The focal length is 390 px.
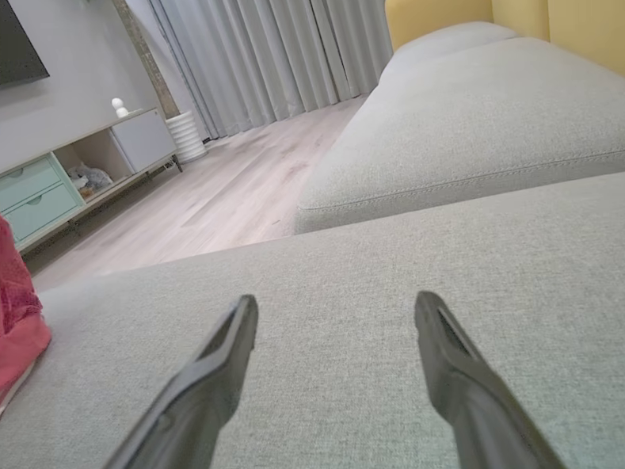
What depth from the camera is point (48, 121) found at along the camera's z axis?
254.8 centimetres

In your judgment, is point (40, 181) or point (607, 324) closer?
point (607, 324)

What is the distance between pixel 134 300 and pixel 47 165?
7.035 ft

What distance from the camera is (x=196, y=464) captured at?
0.218ft

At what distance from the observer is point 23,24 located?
98.75 inches

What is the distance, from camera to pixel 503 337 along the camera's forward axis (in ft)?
0.605

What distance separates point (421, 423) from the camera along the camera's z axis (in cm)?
15.8

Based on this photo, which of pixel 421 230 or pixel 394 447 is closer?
pixel 394 447

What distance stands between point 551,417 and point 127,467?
153 millimetres

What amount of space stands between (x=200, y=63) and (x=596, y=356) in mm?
4097

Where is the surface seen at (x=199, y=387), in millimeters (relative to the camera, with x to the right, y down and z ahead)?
(-23, 31, 76)

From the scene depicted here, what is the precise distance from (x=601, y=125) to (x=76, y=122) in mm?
3016

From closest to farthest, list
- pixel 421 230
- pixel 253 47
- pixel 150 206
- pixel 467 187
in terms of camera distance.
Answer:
pixel 421 230 < pixel 467 187 < pixel 150 206 < pixel 253 47

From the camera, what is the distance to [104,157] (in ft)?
8.671

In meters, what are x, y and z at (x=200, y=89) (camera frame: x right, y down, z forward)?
(-1.044, -1.357, 3.864)

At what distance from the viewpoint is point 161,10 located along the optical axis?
3629 millimetres

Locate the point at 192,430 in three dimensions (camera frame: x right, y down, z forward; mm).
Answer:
(-22, 36, 69)

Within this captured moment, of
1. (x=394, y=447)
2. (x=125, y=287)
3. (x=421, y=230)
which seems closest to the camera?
(x=394, y=447)

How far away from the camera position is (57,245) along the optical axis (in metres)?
2.341

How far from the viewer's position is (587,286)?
0.197 m

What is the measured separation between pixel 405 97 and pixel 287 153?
1.636 m

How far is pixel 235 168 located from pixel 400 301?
2.459 m

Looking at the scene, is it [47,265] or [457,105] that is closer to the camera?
[457,105]
